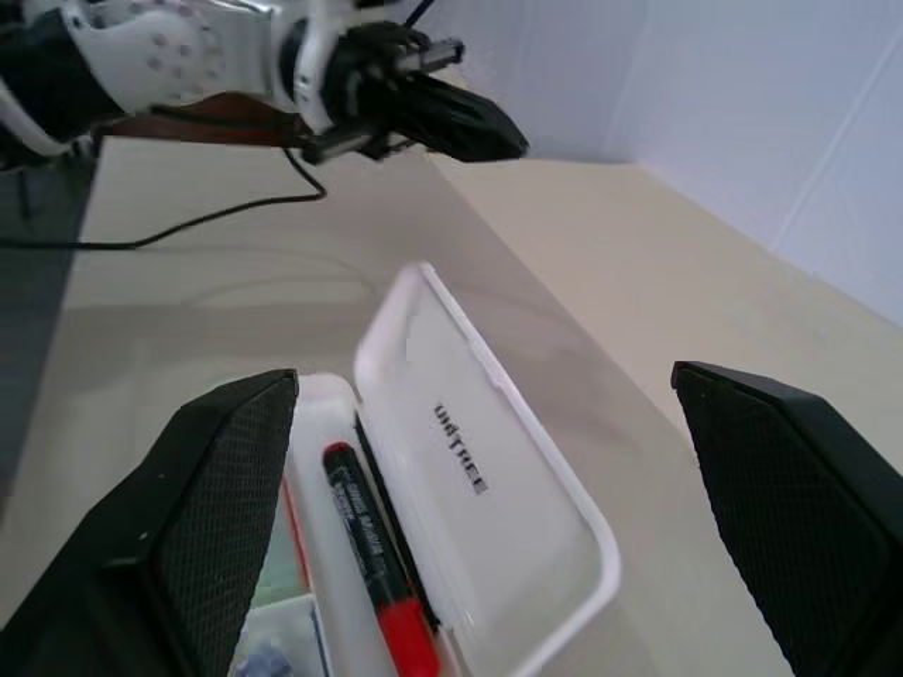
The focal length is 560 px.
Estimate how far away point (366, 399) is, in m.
0.33
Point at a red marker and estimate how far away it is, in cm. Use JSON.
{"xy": [400, 614], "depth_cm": 23.1}
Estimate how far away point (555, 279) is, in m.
0.54
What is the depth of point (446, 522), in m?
0.26
